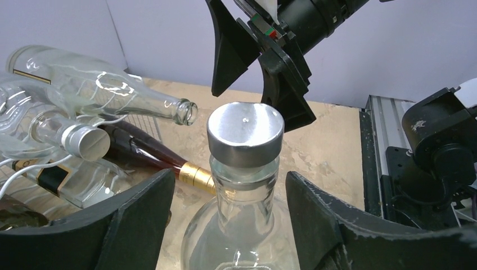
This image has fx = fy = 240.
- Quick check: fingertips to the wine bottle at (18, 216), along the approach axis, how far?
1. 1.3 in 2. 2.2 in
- 1. 1.3 in
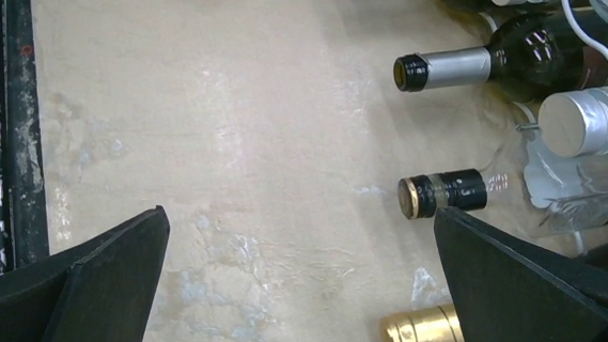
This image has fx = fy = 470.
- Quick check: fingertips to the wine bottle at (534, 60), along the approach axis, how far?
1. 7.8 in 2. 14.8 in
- 1. 7.8 in
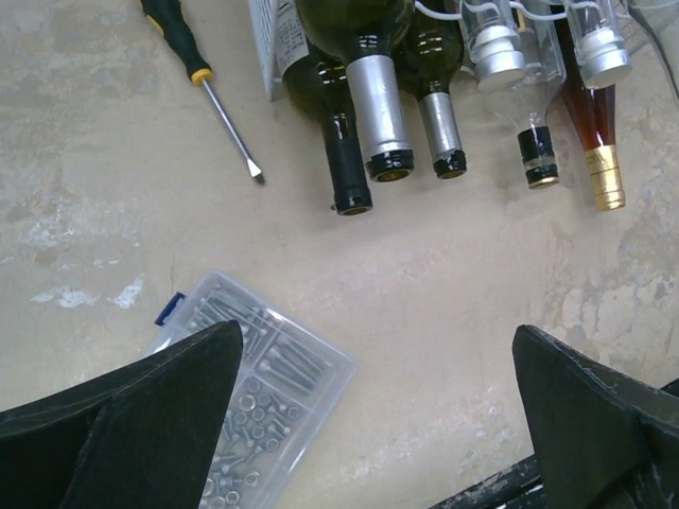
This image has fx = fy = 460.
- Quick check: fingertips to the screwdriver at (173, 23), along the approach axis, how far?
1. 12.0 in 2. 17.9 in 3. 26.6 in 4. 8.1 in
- 1. 12.0 in
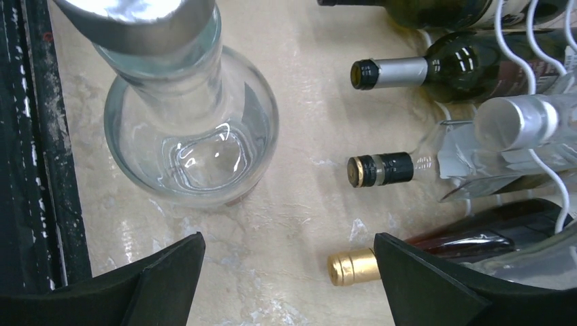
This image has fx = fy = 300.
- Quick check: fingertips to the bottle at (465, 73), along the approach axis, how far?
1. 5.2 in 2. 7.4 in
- 2. 7.4 in
